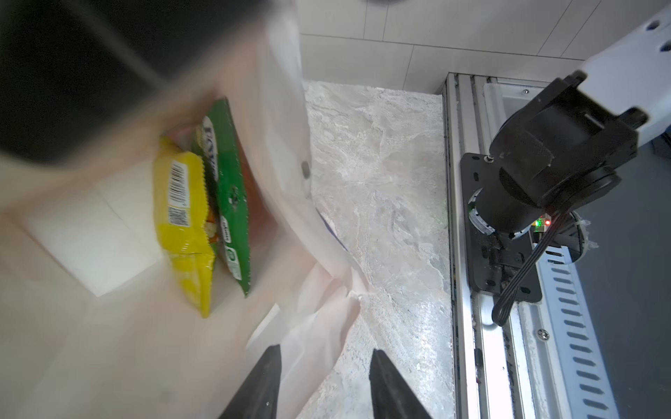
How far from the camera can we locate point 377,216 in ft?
1.067

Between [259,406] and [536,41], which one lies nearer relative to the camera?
[259,406]

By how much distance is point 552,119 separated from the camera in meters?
0.191

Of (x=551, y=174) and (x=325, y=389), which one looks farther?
(x=325, y=389)

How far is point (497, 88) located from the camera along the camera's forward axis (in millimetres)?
449

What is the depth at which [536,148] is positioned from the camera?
19.7 cm

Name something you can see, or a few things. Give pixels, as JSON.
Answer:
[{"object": "green packet", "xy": [226, 203]}, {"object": "yellow packet", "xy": [182, 224]}]

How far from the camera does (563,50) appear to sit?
42.1cm

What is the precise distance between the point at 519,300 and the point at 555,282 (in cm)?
5.6

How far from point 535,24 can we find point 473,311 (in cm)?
47.1

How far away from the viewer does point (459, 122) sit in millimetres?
407

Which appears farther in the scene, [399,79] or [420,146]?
[399,79]

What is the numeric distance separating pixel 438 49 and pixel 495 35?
0.093m

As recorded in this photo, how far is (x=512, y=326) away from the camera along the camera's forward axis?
0.252 meters

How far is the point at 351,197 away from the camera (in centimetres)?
34.2

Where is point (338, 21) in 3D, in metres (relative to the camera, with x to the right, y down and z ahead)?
(0.028, -0.355, 0.441)

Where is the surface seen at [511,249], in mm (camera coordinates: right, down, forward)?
(224, 30, 279)

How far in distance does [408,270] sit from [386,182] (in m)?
0.130
